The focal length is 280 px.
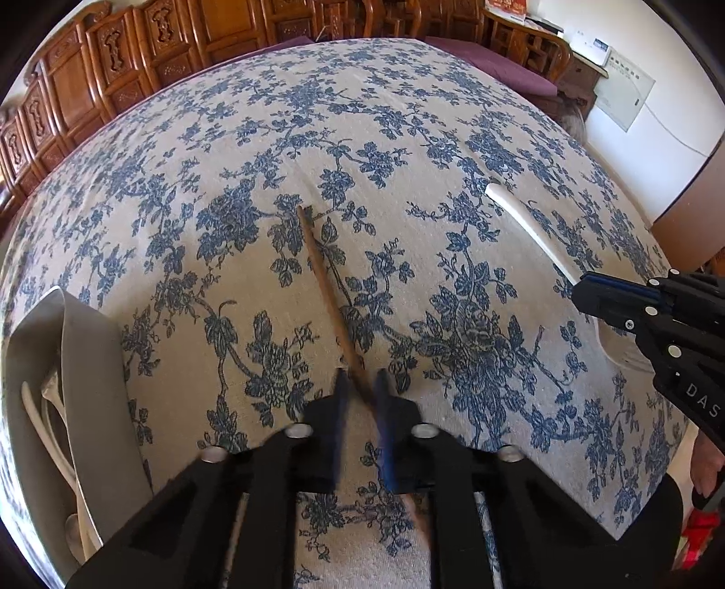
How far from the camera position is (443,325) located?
143mm

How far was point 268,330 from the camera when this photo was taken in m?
0.14

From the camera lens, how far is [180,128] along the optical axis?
231mm

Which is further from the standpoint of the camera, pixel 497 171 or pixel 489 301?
pixel 497 171

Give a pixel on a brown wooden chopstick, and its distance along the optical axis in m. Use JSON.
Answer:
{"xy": [326, 295], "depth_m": 0.148}

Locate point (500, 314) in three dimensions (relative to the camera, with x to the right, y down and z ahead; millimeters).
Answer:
(79, 4, 146)

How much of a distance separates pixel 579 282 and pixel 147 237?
29.2 cm

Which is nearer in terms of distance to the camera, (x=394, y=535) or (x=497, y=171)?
(x=394, y=535)

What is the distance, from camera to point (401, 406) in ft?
0.31

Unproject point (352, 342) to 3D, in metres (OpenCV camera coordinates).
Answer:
(-0.005, 0.017, 0.139)

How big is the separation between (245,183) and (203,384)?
5.74 inches

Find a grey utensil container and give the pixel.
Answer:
[86, 362]

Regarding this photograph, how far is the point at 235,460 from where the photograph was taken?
0.07m

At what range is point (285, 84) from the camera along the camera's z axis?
261 mm

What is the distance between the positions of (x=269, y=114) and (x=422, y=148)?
162 mm

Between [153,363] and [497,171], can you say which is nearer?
[153,363]

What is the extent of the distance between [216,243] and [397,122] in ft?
0.64

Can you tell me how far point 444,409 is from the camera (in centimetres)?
12.6

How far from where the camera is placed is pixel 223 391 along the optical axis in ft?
0.41
